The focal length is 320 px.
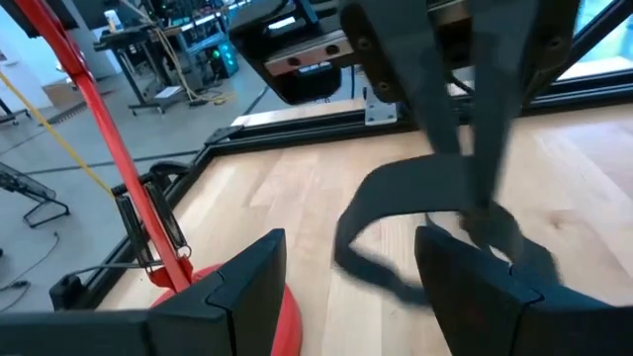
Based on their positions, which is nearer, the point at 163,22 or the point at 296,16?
the point at 296,16

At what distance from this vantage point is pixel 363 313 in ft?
0.867

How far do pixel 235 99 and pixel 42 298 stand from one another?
2713 millimetres

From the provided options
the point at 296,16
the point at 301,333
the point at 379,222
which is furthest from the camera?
the point at 379,222

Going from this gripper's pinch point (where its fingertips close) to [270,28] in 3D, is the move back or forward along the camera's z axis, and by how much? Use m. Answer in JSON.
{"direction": "forward", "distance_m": 0.038}

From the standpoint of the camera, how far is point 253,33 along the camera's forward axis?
138 mm

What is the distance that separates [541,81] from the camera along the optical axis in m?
0.430

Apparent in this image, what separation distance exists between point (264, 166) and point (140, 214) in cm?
28.0

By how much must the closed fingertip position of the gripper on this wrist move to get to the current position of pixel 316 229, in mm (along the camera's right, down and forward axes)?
(-12, 35, 251)

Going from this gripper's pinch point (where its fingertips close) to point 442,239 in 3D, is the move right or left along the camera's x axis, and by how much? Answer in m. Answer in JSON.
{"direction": "right", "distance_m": 0.026}

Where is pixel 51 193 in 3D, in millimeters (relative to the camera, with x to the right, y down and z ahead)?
(-2064, 92, 2447)

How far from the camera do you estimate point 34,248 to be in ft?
6.807

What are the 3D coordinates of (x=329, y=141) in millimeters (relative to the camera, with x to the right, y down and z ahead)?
(18, -65, 529)

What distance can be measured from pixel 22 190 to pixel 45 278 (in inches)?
39.05

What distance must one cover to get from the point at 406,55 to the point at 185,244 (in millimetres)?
198

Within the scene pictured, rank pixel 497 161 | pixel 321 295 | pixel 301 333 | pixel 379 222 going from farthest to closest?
pixel 379 222, pixel 321 295, pixel 301 333, pixel 497 161

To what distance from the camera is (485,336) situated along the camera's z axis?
0.070 meters

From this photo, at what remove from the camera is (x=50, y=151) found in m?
3.717

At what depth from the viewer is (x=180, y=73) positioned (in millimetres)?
4326

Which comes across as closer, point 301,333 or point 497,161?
point 497,161

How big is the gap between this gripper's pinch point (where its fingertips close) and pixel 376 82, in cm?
7.2

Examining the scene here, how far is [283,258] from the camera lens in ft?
0.323

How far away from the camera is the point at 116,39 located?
3714mm

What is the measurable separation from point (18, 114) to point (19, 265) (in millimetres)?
4638

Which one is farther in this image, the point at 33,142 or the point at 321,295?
the point at 33,142

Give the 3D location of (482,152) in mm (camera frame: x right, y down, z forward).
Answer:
(47, -8, 92)

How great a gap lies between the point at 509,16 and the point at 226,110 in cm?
372.3
